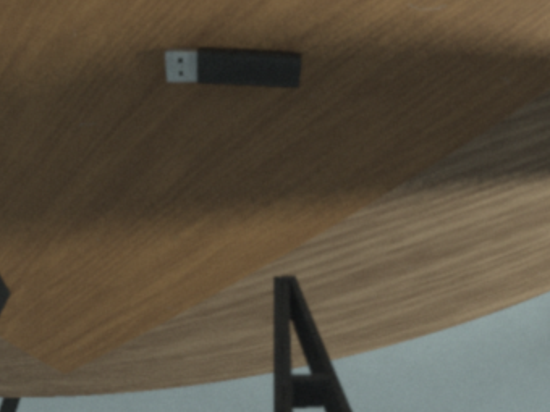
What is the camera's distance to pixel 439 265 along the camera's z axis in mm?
225

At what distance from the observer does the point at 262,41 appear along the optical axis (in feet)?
0.462

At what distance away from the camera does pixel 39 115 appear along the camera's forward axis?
15.7 centimetres

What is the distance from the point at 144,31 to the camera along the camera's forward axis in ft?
0.449

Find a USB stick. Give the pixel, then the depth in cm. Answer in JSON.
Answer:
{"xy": [235, 67], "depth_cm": 13.9}

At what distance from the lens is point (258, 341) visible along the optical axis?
0.273 meters

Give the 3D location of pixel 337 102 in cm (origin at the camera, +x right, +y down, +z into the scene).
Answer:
(2.5, -4.2, 15.7)

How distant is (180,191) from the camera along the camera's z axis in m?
0.185

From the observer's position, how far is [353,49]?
5.62 inches

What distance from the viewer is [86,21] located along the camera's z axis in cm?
13.3

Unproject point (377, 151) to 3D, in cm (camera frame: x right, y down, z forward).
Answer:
(4.5, -2.4, 17.2)

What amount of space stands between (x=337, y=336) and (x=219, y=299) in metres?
0.090
